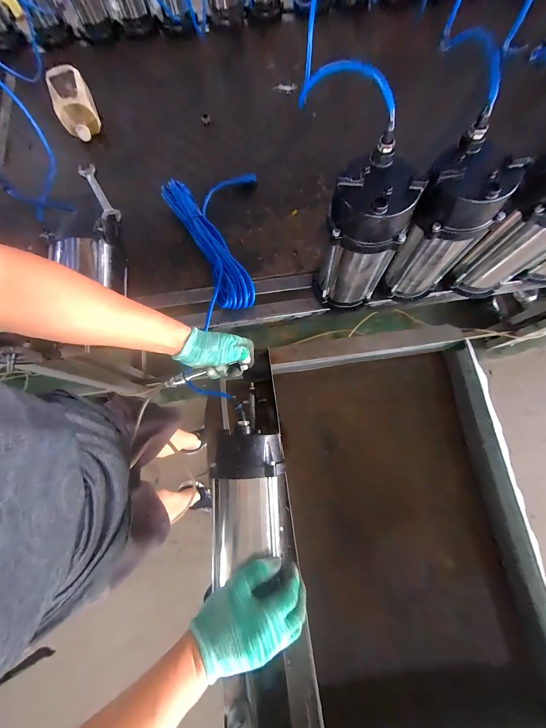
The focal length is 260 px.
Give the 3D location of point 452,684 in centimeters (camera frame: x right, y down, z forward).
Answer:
(37.7, 67.1, 53.7)

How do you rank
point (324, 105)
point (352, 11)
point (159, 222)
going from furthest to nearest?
point (352, 11) → point (324, 105) → point (159, 222)

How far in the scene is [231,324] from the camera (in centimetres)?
58.1

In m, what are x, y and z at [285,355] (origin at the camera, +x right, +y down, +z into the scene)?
(0.027, -0.018, 0.562)

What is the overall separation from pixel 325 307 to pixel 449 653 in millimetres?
837

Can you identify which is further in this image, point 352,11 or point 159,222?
point 352,11

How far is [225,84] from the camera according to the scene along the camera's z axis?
804 millimetres

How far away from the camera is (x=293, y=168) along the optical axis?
791 millimetres

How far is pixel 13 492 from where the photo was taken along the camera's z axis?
22.6cm

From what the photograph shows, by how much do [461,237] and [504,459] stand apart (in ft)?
1.49

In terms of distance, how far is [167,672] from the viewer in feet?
0.94

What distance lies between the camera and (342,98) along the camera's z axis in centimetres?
73.0

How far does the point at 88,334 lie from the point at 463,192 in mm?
543

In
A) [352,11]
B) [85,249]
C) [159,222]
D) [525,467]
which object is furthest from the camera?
[525,467]

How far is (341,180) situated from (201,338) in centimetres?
30.6

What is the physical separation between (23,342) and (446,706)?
1.08 meters

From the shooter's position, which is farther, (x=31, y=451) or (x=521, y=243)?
(x=521, y=243)

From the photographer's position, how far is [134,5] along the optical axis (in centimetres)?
75.4

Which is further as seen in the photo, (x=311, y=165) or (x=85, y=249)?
(x=311, y=165)

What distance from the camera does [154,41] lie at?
2.525 feet

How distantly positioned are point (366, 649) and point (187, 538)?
81.2cm

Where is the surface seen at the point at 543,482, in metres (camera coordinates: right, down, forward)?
(1.177, 0.517, 1.115)

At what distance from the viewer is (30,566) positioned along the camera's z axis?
0.23 m
